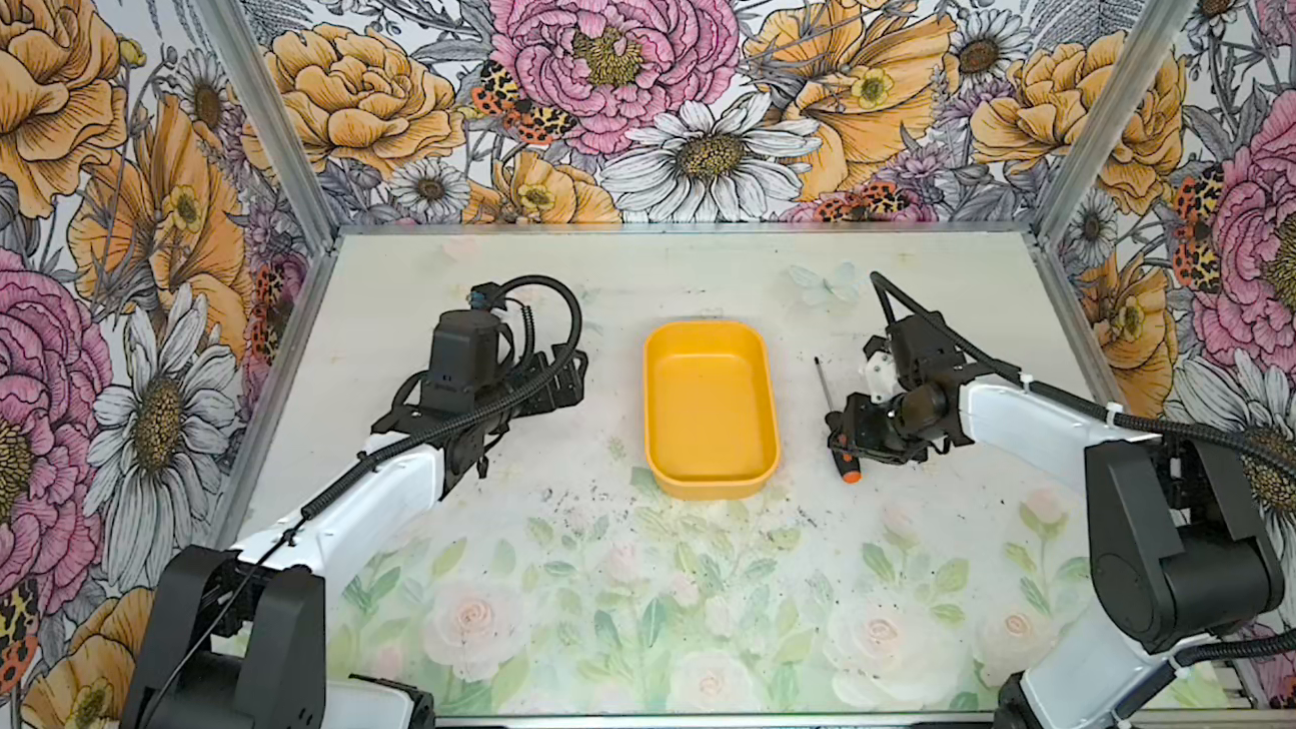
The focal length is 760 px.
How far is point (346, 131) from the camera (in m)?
1.14
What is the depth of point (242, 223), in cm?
105.1
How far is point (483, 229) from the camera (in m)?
1.30
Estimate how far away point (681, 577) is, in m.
0.88
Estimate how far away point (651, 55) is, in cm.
104.0
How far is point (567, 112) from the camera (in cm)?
111.3
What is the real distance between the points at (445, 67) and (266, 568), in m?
0.77
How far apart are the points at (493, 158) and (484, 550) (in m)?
0.59
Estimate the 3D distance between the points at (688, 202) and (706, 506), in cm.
51.6
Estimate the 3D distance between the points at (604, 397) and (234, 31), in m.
0.67
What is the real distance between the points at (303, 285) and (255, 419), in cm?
24.4
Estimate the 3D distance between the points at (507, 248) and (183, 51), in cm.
50.4
